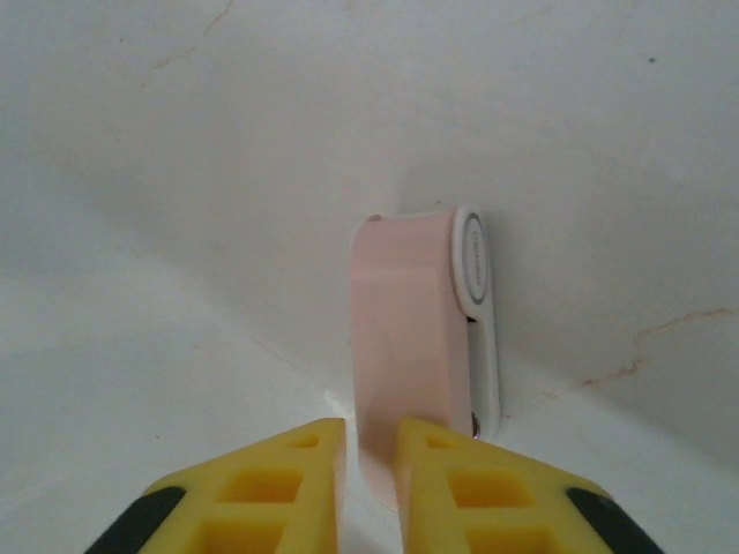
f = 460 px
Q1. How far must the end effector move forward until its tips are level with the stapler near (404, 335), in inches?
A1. 0.3 in

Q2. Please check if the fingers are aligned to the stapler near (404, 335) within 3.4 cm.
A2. Yes

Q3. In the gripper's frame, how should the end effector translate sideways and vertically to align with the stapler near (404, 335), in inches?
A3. 0.2 in right, then 0.8 in up

